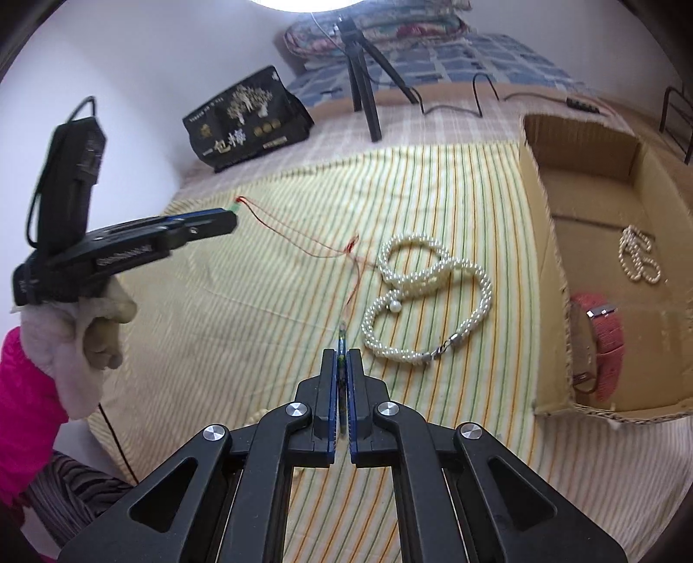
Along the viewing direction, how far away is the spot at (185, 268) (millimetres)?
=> Approx. 333mm.
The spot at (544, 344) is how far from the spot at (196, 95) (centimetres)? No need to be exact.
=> Approx. 86cm.
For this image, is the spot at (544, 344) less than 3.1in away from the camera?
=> Nope.
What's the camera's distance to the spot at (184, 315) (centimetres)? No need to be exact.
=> Approx. 29cm.
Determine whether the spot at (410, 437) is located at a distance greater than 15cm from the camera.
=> Nope.
